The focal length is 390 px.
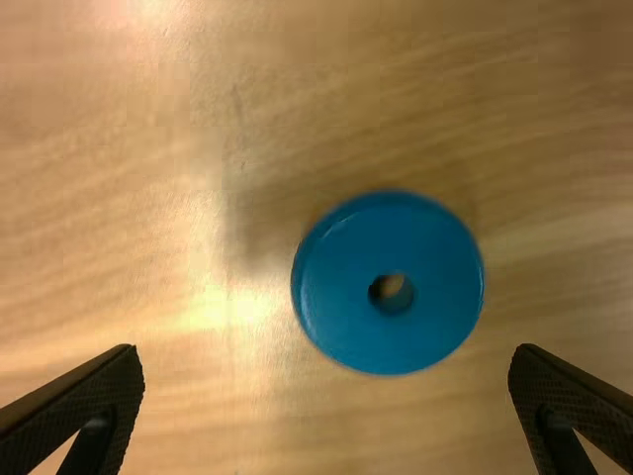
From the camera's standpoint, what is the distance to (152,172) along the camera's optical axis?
14.0 cm

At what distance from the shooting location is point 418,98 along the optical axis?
0.434ft

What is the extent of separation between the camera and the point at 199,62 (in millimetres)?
130

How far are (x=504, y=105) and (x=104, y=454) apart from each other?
0.481ft

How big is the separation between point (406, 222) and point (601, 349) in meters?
0.106

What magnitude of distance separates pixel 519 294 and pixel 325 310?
78mm

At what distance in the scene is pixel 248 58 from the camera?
130 millimetres

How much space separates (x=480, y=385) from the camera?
160mm

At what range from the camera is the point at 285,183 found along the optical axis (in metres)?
0.140

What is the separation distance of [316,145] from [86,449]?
10.6 cm

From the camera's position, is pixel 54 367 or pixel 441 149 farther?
pixel 54 367

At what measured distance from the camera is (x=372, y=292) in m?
0.141

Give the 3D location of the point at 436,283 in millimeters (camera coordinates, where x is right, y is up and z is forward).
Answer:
(39, -16, 129)

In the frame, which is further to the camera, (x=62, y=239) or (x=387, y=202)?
(x=62, y=239)

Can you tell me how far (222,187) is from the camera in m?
0.141

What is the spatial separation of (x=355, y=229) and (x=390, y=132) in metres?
0.038

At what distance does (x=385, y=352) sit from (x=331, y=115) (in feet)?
0.279

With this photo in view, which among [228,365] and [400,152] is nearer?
[400,152]

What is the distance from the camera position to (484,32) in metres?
0.127

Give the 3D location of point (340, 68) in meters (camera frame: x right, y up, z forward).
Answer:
(0.007, 0.056, 0.130)

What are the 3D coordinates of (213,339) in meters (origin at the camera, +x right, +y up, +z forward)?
(-0.043, -0.042, 0.156)
